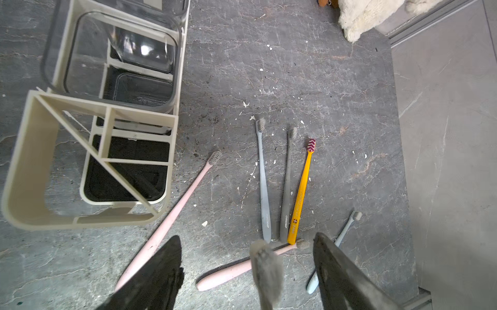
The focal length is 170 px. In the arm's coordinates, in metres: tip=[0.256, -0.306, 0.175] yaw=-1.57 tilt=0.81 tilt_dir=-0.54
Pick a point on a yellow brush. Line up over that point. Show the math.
Yellow brush: pixel (311, 146)
Going straight down, the gripper lands at: (191, 210)
Offset right in the picture ≈ 0.209 m
Offset up in the picture ≈ 0.098 m
Picture right, in the arm's axes = (cos(yaw), sin(yaw)) = (cos(-1.57), sin(-1.57)) = (0.001, -1.000)
Picture up, in the arm's axes = (-sin(yaw), cos(yaw)) = (1.000, 0.001)
Move = offset right × picture right + offset up × picture up = 0.209 × (0.001, -1.000) + 0.098 × (1.000, 0.001) = (0.098, -0.209) m
Goal = tip + move = (0.256, -0.306) + (0.098, -0.209) = (0.354, -0.515) m
Length of the move = √(0.098² + (-0.209)²) = 0.231 m
Lined up to begin with (within 0.02 m)? 0.231 ≥ 0.02, so no
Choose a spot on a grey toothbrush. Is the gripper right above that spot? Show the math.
Grey toothbrush: pixel (292, 133)
Going straight down, the gripper lands at: (191, 210)
Offset right in the picture ≈ 0.167 m
Offset up in the picture ≈ 0.117 m
Picture right, in the arm's axes = (cos(yaw), sin(yaw)) = (cos(-1.57), sin(-1.57)) = (0.001, -1.000)
Picture up, in the arm's axes = (-sin(yaw), cos(yaw)) = (1.000, 0.001)
Move = offset right × picture right + offset up × picture up = 0.167 × (0.001, -1.000) + 0.117 × (1.000, 0.001) = (0.117, -0.167) m
Goal = tip + move = (0.256, -0.306) + (0.117, -0.167) = (0.373, -0.473) m
Length of the move = √(0.117² + (-0.167)²) = 0.204 m
Lined up (within 0.02 m)? 0.204 ≥ 0.02, so no
